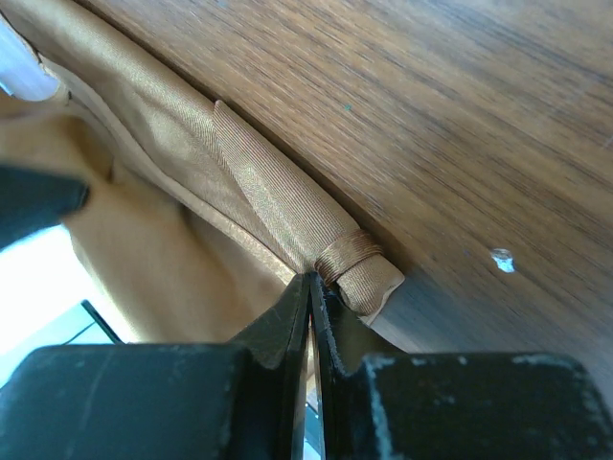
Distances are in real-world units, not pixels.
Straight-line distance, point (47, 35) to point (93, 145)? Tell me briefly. My estimate is 5.3 cm.
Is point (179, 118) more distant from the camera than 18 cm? No.
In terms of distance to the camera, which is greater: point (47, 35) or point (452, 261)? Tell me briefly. Point (47, 35) lies farther out.
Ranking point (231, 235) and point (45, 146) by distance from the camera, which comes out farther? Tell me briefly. Point (45, 146) is deeper.
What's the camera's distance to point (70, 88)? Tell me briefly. Approximately 20.1 cm.
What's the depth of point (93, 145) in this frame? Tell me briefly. Somewhere near 19.7 cm.
